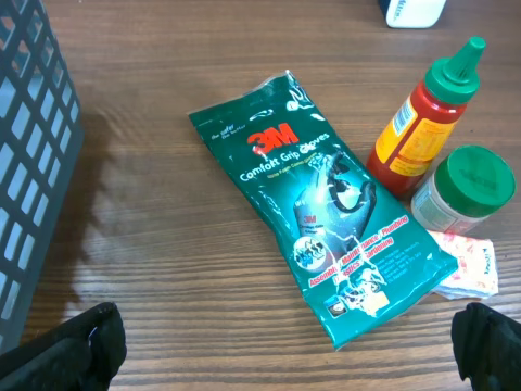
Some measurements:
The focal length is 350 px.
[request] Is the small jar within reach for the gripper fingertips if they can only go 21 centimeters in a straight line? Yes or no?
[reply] No.
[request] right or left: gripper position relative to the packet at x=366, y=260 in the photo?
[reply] Left.
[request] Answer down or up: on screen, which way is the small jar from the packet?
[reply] Up.
